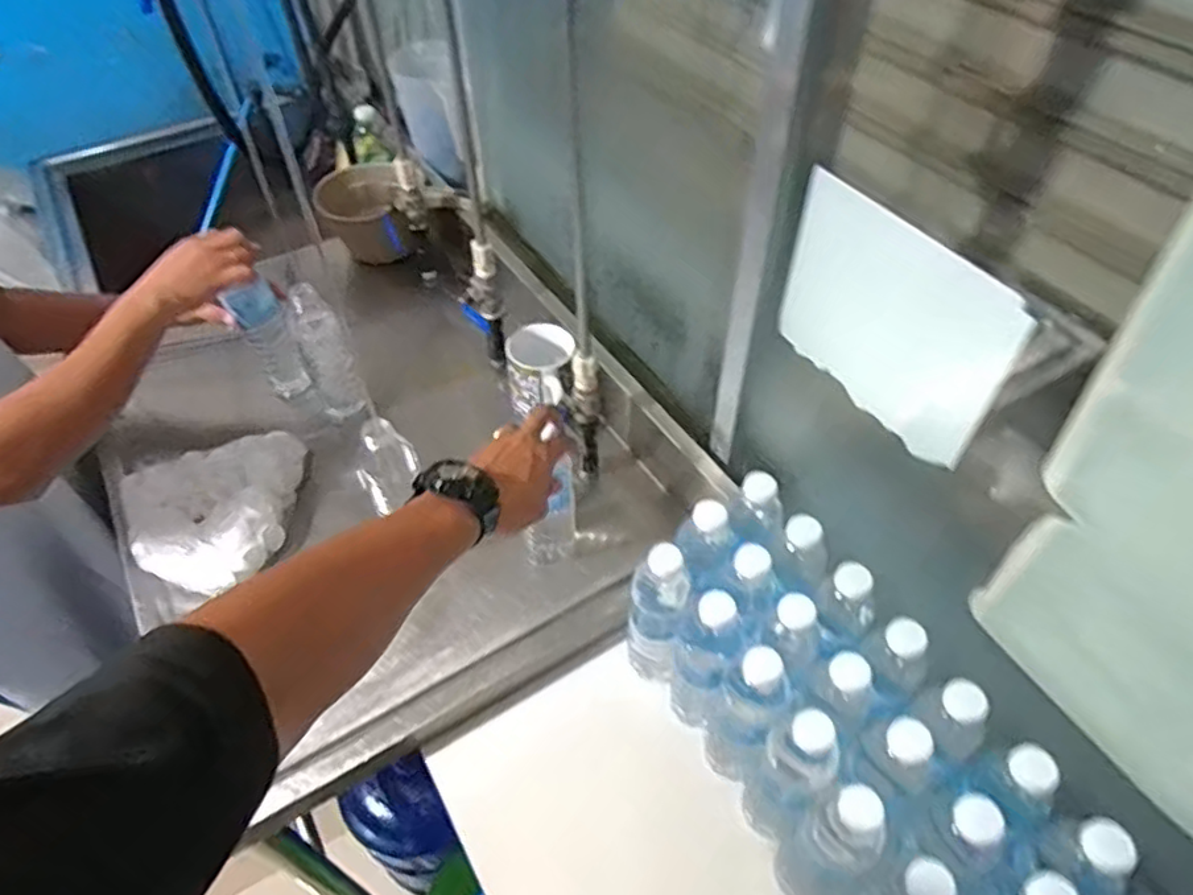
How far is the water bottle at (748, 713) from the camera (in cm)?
69.4
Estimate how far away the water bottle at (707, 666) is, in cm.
73.1
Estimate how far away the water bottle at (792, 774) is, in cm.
65.2
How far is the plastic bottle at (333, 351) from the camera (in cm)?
98.0
